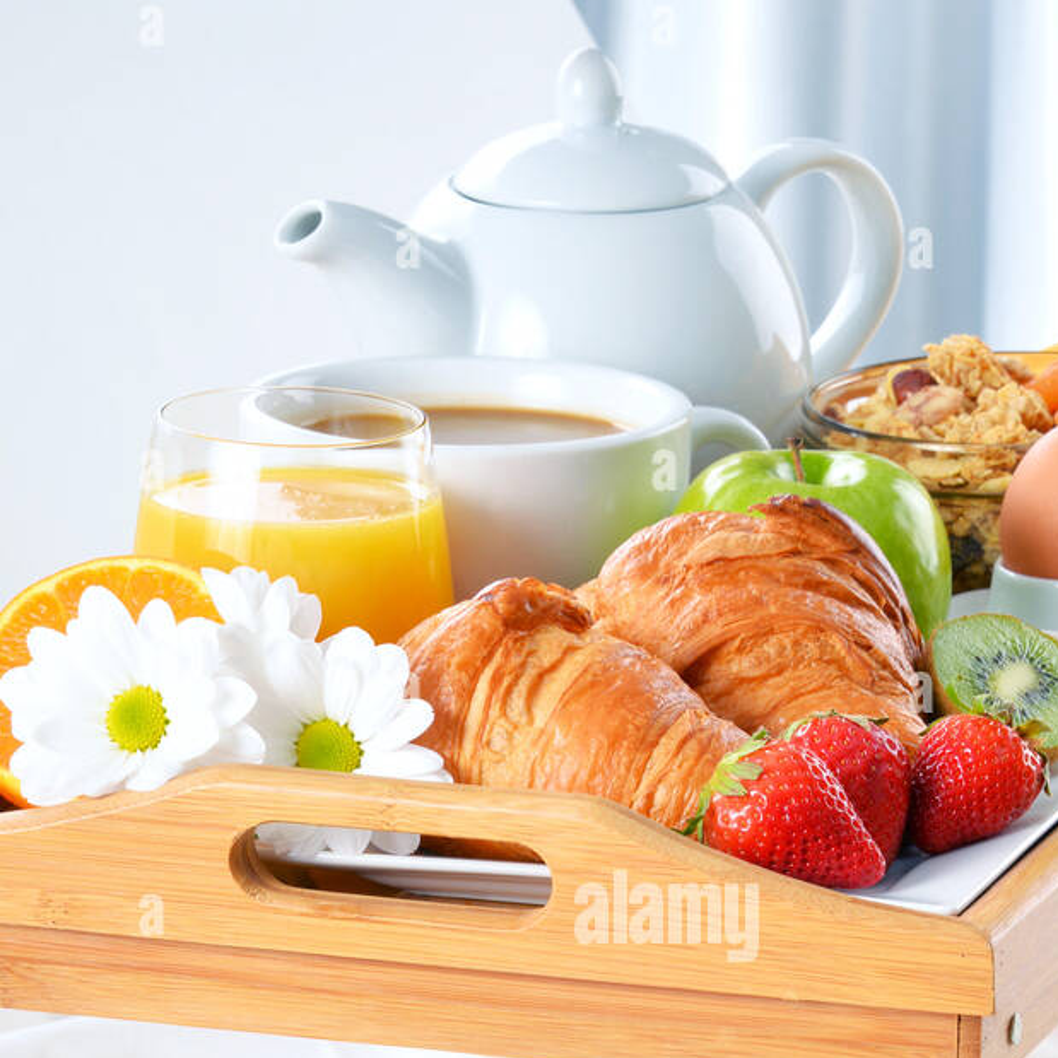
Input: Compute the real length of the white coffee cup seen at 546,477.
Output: It's about 13.3 centimetres long.
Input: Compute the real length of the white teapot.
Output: It's about 18.3 centimetres long.
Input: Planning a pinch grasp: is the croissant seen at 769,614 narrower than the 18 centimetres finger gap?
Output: yes
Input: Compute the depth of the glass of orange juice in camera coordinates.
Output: I'd estimate 97.2 centimetres.
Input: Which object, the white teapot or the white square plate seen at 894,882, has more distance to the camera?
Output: That's the white teapot.
